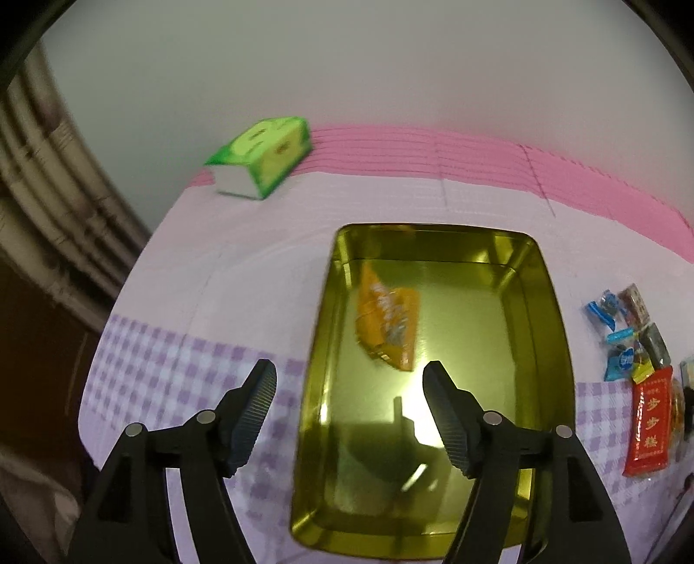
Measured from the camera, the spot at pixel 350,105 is 38 cm away.
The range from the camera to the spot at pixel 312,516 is 14 cm.
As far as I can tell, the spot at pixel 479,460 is 6 cm from the camera.
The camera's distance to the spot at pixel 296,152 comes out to 35 cm.
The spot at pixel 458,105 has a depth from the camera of 33 cm.
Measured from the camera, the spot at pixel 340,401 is 19 cm away.
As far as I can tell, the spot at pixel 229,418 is 7 cm from the camera.
